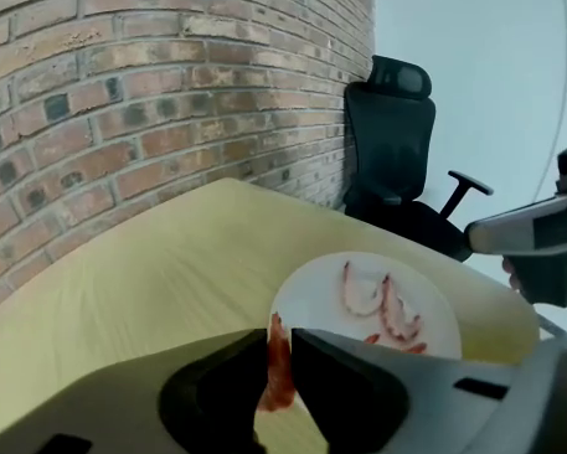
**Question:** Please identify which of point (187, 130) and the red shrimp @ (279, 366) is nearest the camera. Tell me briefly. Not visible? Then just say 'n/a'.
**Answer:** That would be the red shrimp @ (279, 366).

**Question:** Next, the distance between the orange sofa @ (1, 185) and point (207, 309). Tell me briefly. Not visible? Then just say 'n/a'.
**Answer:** n/a

